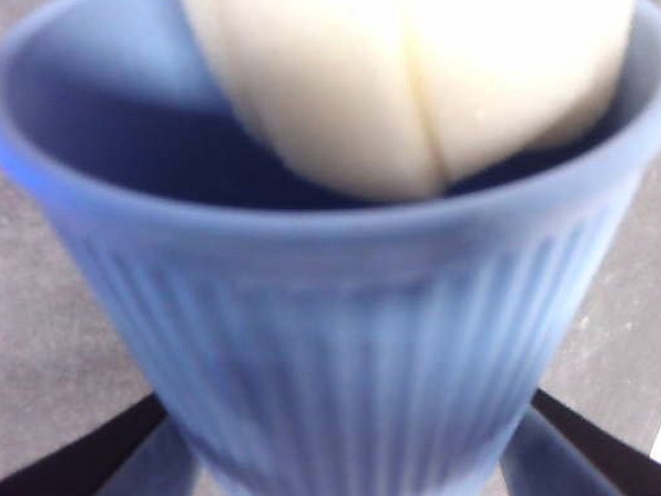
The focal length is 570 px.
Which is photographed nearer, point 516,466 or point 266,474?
point 266,474

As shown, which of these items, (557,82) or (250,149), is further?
(250,149)

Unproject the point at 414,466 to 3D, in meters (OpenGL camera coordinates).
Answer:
(0.012, -0.030, -0.079)

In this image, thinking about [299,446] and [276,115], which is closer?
[299,446]

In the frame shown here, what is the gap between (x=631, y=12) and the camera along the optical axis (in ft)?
0.250

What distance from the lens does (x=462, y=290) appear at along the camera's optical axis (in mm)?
57

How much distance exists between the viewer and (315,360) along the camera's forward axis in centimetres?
6.2

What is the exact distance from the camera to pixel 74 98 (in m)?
0.084

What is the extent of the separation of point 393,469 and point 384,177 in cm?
4.7

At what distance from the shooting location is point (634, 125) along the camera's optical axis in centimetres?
6.3

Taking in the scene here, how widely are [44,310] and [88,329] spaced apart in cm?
1.6

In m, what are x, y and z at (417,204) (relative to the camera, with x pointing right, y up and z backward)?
(0.015, 0.007, -0.097)

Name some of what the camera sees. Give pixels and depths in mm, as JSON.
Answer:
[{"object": "cup", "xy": [355, 348], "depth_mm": 60}]

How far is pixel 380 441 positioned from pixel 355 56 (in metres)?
0.056

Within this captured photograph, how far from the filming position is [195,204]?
109 millimetres

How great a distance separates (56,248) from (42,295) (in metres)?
0.016

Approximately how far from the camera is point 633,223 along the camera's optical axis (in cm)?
44.0

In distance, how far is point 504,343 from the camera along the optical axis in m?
0.066
